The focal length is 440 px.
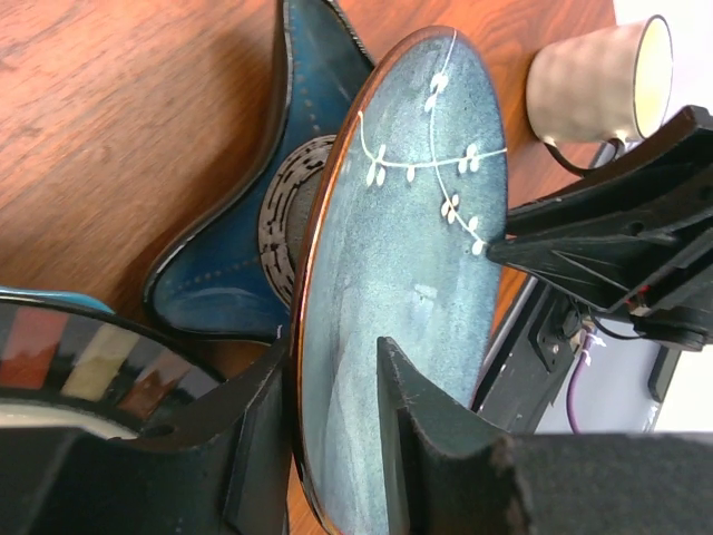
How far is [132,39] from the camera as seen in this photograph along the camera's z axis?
0.170 meters

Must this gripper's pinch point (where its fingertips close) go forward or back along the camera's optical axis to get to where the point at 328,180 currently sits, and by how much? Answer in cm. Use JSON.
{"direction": "back", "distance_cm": 3.1}

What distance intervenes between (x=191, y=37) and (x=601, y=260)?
0.788 feet

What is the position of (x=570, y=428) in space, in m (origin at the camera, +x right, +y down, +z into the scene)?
(0.251, 0.191, 0.522)

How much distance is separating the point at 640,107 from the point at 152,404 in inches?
14.60

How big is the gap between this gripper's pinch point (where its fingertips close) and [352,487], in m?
0.062

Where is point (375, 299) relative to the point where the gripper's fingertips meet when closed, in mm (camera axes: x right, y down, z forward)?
(13, -12, 39)

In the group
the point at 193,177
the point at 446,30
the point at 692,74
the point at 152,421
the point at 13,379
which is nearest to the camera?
the point at 13,379

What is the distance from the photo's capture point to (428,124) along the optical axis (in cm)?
19.4

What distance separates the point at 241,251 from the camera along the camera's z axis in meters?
0.201

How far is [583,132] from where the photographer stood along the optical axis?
0.349 meters

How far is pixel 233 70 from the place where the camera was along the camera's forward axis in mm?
198

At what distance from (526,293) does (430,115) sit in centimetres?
27.8

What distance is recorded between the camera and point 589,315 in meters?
0.466

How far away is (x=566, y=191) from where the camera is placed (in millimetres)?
259

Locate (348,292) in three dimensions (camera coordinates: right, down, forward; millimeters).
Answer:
(-6, 8, 166)

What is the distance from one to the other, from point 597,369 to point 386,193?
1.681ft

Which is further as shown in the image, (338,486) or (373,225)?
(373,225)

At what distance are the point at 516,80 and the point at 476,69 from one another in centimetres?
18.0

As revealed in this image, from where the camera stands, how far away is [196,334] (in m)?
0.158

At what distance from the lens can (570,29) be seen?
40.7 cm

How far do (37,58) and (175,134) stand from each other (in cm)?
5.1

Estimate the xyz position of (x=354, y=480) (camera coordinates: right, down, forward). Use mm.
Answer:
(-4, 82, 169)

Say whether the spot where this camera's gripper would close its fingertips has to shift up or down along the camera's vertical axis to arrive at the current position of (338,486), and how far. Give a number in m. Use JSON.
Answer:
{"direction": "down", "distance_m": 0.053}

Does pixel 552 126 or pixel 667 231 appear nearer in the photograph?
pixel 667 231

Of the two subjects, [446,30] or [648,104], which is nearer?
[446,30]

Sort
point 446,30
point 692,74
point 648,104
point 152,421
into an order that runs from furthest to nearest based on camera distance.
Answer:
point 692,74 > point 648,104 > point 446,30 > point 152,421
